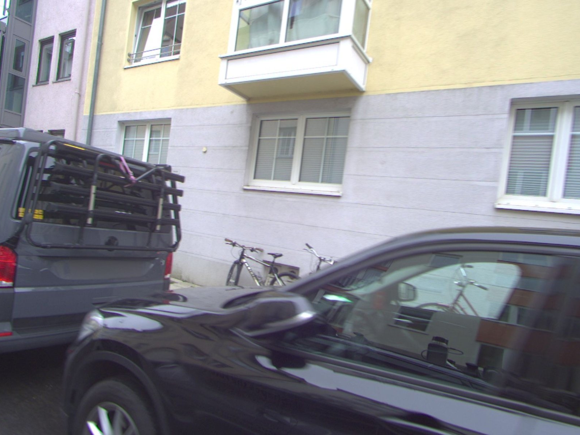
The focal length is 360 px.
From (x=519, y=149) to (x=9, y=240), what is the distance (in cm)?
533

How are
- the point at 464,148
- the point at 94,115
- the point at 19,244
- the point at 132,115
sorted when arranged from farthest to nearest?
1. the point at 94,115
2. the point at 132,115
3. the point at 464,148
4. the point at 19,244

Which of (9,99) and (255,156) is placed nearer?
(255,156)

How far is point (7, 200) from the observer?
2658 mm

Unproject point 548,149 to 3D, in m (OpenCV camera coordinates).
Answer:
(3.07, -0.78, 4.30)

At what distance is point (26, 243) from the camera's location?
271 centimetres

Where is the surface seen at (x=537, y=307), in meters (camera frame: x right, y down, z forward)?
(1.32, 0.46, 1.91)

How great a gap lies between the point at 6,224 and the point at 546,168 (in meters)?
5.41

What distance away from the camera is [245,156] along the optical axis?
640 centimetres

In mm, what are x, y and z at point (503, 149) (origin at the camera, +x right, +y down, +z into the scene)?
(2601, -801, 4393)

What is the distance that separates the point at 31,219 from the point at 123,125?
667cm

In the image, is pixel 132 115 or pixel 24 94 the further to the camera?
pixel 24 94

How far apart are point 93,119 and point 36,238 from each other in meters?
7.24

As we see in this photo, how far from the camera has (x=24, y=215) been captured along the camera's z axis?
2.54m

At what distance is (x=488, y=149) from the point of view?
446cm

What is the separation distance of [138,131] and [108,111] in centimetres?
102

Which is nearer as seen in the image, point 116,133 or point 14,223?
point 14,223

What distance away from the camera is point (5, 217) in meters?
2.64

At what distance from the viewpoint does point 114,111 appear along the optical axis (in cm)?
855

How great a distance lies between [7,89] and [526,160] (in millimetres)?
13113

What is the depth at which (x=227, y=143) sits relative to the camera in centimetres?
664

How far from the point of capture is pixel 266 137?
6.40 metres

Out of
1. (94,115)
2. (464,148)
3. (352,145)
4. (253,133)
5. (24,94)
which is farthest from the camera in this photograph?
(24,94)
